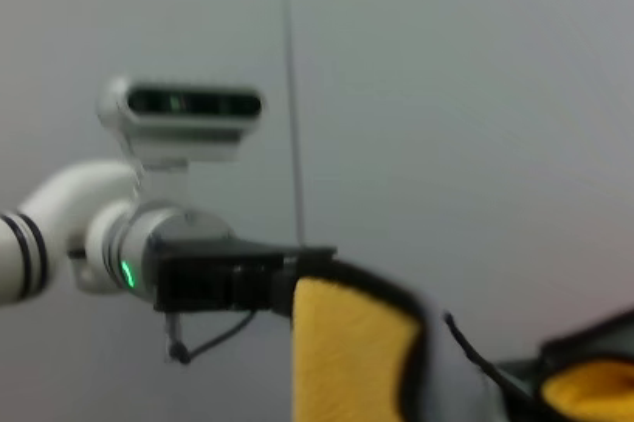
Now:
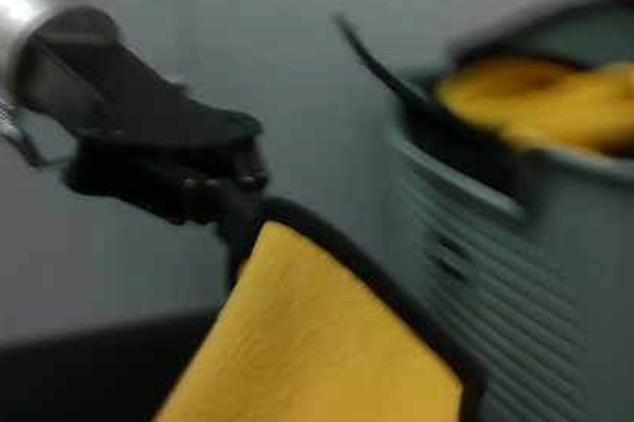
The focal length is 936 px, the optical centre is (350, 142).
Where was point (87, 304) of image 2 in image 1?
out of view
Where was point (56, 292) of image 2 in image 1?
out of view
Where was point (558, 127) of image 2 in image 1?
out of view
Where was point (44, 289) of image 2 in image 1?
out of view
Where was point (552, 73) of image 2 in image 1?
out of view
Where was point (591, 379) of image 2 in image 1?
out of view
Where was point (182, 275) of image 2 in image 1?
out of view
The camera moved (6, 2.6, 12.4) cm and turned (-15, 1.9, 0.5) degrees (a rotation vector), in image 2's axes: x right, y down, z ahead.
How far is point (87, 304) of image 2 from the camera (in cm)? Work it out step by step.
Match in image 1: out of view, so can't triangulate
Depth: about 73.3 cm
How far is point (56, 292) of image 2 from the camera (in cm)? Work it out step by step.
Match in image 1: out of view, so can't triangulate
Depth: about 72.3 cm
